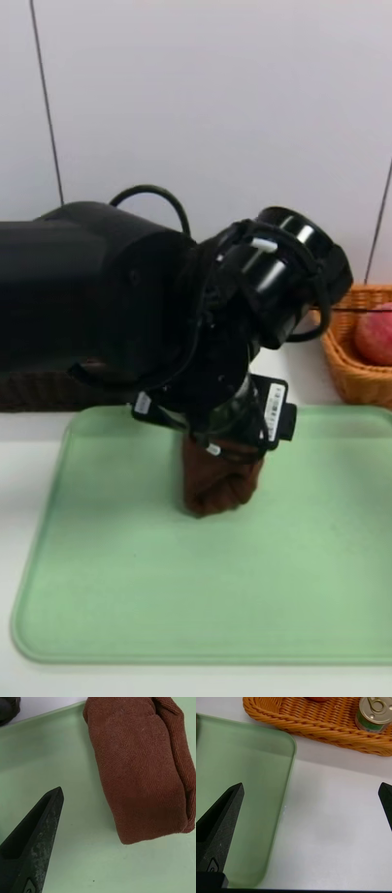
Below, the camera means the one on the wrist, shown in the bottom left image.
Input: Out of pixel (143,728) and pixel (36,742), which one is the farther away?
Output: pixel (36,742)
Input: Out of pixel (27,709) and pixel (48,803), which one is the farther away?
Output: pixel (27,709)
Input: Out of pixel (46,804) and pixel (159,812), which one is the farther away?
Output: pixel (159,812)
Input: What's the distance from my viewpoint to pixel (174,741)? [cm] Number only.
Output: 16.4
